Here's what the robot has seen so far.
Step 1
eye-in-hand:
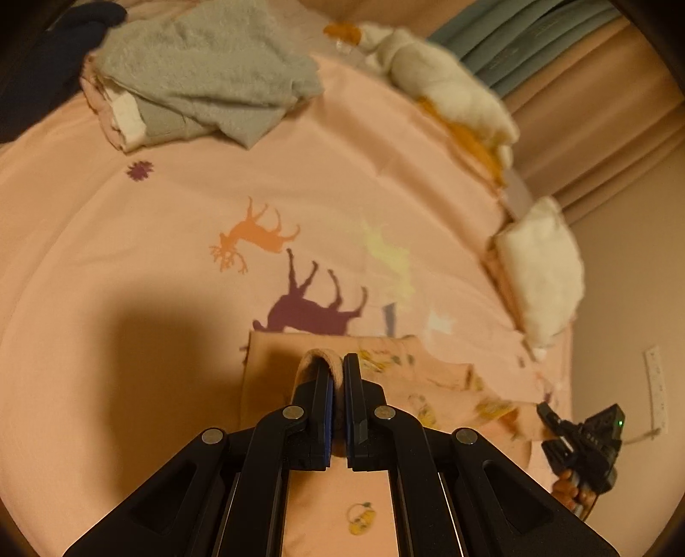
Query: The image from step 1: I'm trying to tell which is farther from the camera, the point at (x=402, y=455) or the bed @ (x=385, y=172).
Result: My answer is the bed @ (x=385, y=172).
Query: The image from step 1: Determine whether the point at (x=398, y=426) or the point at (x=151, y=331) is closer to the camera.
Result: That would be the point at (x=398, y=426).
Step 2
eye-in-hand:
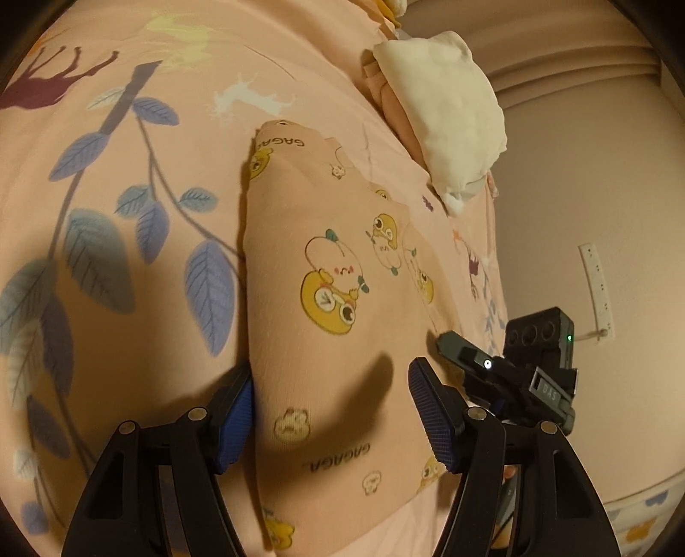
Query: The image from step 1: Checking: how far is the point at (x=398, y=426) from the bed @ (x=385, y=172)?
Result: They're about 35.0 cm apart.
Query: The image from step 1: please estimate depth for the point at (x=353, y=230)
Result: The camera is 26.0 cm from the point at (x=353, y=230).
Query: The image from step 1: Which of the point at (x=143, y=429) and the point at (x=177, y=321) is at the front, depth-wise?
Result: Going with the point at (x=143, y=429).
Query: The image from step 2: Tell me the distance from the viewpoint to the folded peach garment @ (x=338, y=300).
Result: That's 11.8 cm.
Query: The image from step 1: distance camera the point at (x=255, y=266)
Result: Roughly 18.2 cm.
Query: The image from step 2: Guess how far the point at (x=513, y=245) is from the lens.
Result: Approximately 99.7 cm.
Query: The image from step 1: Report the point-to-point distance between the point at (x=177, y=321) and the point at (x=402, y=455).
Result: Around 13.9 cm.
